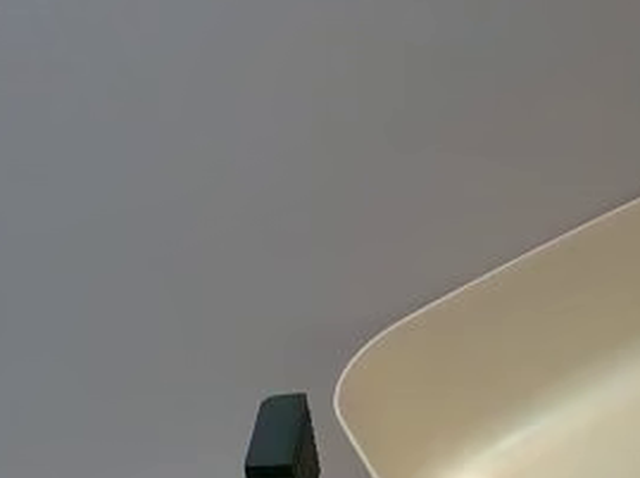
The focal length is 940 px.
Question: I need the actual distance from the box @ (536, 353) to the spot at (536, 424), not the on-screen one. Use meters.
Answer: 0.032 m

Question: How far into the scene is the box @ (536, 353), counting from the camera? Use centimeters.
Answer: 41.7 cm

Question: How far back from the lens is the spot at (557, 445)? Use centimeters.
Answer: 40.2 cm

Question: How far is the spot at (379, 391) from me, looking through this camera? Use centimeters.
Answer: 38.7 cm

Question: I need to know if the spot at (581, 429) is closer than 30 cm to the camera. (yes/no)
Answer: no

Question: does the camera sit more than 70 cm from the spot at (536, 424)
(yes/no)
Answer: no

